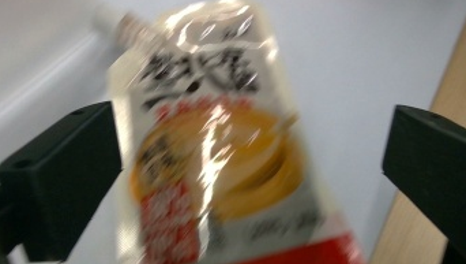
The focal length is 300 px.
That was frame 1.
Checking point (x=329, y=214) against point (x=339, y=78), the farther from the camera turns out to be point (x=339, y=78).
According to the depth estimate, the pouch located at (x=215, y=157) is 0.124 metres from the camera.
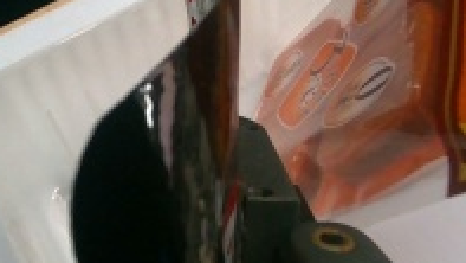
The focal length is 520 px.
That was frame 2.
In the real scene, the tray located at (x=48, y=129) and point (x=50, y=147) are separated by 0.013 metres, point to point.
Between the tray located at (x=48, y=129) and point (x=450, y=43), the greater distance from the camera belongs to the tray located at (x=48, y=129).
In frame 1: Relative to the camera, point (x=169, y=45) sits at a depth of 0.163 metres.
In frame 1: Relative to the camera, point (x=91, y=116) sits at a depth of 0.081 metres.
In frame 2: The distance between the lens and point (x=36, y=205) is 0.300 metres.
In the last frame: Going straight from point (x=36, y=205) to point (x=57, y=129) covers 0.051 metres.
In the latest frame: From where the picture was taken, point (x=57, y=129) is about 0.286 metres away.
